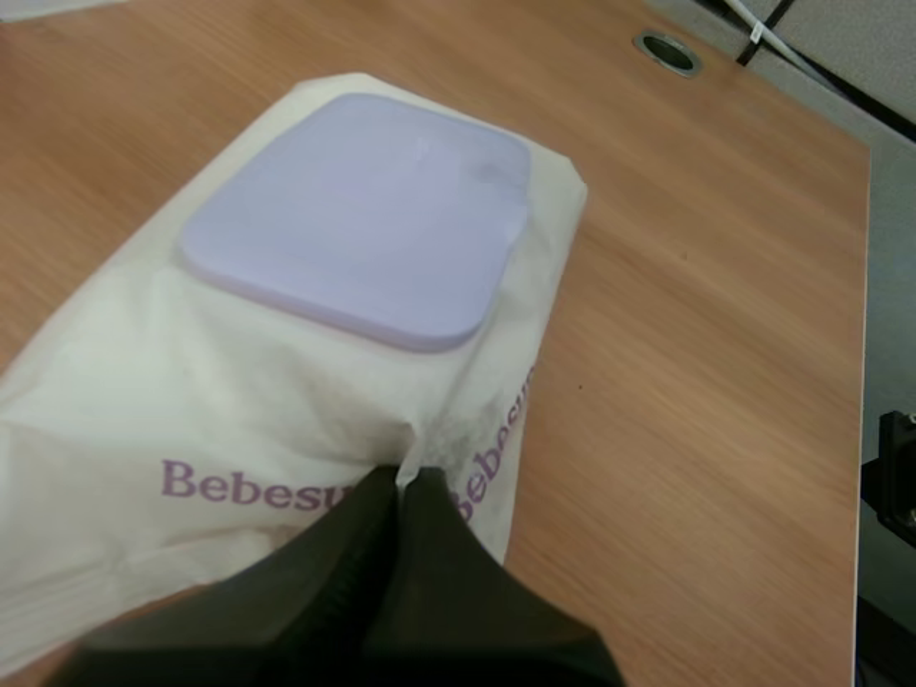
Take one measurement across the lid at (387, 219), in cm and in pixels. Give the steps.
Physical size ≈ 6.8 cm
Opposite edges: (239, 172), (507, 257)
Apparent size = √((507 - 239)² + (257 - 172)²) = 281 px
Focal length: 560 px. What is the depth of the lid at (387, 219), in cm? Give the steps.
Distance from the camera = focal length × physical size / apparent size = 560 × 6.8 / 281 = 13.6 cm
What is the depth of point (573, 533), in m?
0.201
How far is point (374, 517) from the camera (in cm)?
9.4
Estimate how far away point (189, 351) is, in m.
0.110
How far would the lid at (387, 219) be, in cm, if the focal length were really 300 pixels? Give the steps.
Distance from the camera = focal length × physical size / apparent size = 300 × 6.8 / 281 = 7.3 cm
